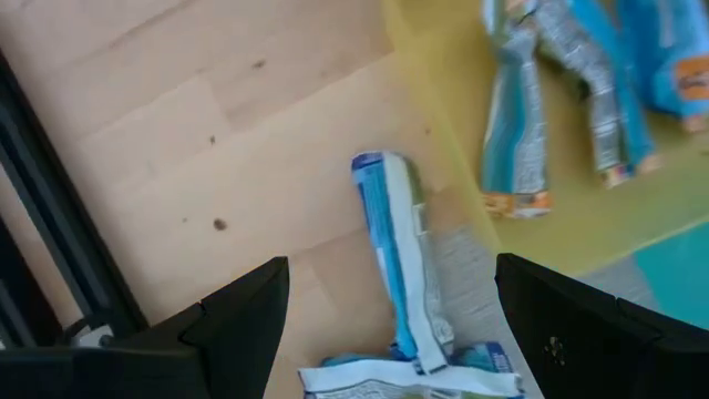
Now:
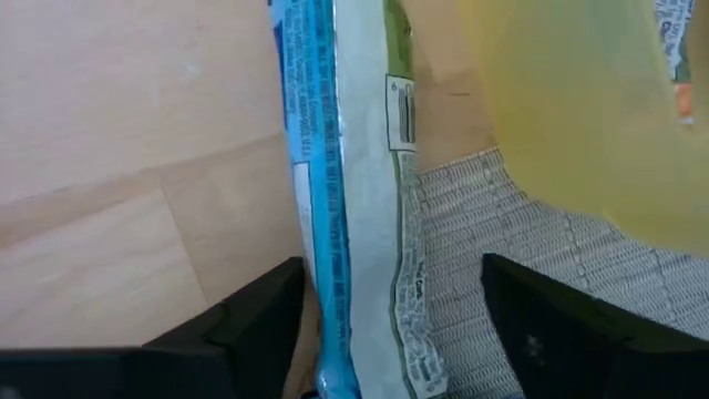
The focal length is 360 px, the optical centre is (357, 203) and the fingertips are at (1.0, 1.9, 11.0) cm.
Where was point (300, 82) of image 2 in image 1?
[374, 211]
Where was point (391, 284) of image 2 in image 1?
[423, 295]
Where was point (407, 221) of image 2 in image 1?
[428, 264]
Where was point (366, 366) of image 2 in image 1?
[416, 331]
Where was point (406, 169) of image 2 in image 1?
[424, 242]
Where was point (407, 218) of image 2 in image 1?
[428, 263]
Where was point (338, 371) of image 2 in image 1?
[404, 334]
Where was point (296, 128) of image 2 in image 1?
[374, 232]
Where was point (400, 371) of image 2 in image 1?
[431, 332]
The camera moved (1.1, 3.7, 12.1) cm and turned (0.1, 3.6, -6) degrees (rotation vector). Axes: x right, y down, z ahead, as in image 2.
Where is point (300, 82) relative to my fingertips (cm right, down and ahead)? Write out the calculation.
In image 1: (374, 211)
Lens distortion: small
Without the rotation = (374, 211) rotated by (-0.1, -3.6, 6) degrees = (350, 212)
Parallax in y = 212 − 82 = 130 px
Pixels from centre = 212 − 203 = 9 px
Depth = (focal length × move down − pixels from centre × move ahead) ÷ parallax = (360 × 3.7 − 9 × 12.1) ÷ 130 = (1332 − 108.9) ÷ 130 = 1223.1 ÷ 130 = 9.4 cm
Right of the camera = (x − centre x) × depth ÷ focal length = (300 − 357) × 9.4 ÷ 360 = -1.5 cm
Down from the camera = (y − centre y) × depth ÷ focal length = (82 − 203) × 9.4 ÷ 360 = -3.2 cm
From the fingertips = (right, down, depth) − fingertips = (-1.5, -3.2, 9.4) − (1.0, 1.9, 11.0) = (-2.5, -5.1, -1.6) cm
Between the fingers? no
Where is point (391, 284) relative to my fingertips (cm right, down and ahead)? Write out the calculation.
In image 1: (423, 295)
Lens distortion: small, but the shift is too small to rely on once the turn is undone
Estimated depth ≈ 9.4 cm
Right of the camera = (x − centre x) × depth ÷ focal length = (391 − 357) × 9.4 ÷ 360 = 0.9 cm
Down from the camera = (y − centre y) × depth ÷ focal length = (284 − 203) × 9.4 ÷ 360 = 2.1 cm
From the fingertips = (right, down, depth) − fingertips = (0.9, 2.1, 9.4) − (1.0, 1.9, 11.0) = (-0.1, 0.2, -1.6) cm
Between the fingers? yes
